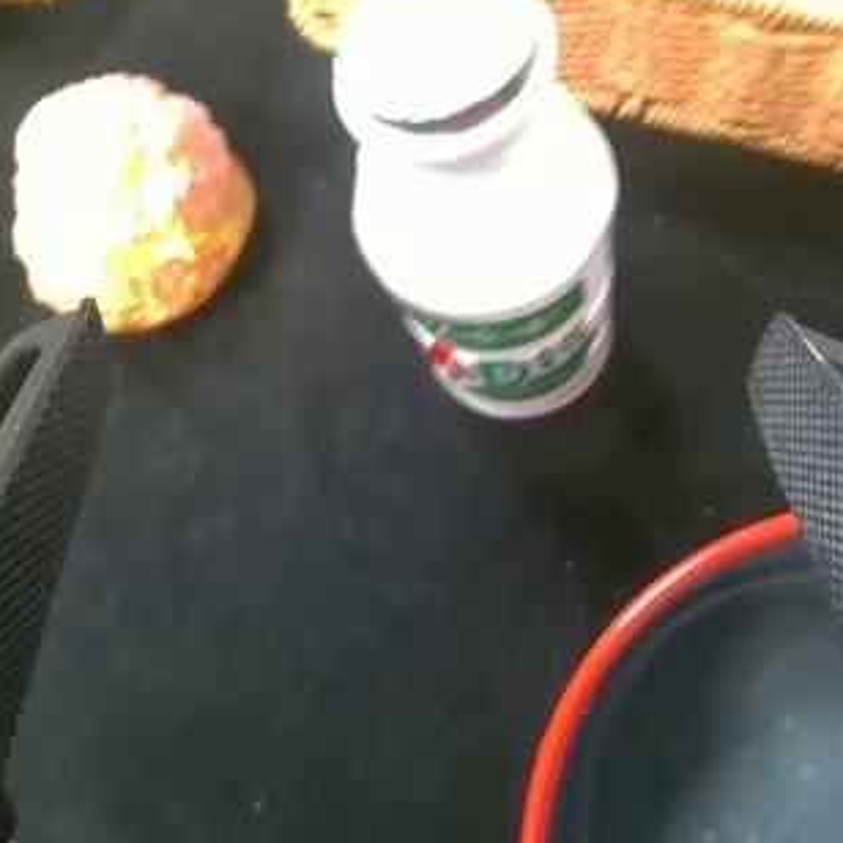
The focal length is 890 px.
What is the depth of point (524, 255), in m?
0.16
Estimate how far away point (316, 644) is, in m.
0.25
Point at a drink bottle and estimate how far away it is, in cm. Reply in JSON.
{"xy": [483, 184], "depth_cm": 14.3}
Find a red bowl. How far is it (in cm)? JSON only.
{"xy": [781, 702], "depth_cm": 21.9}
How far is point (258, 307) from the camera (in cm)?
28.7
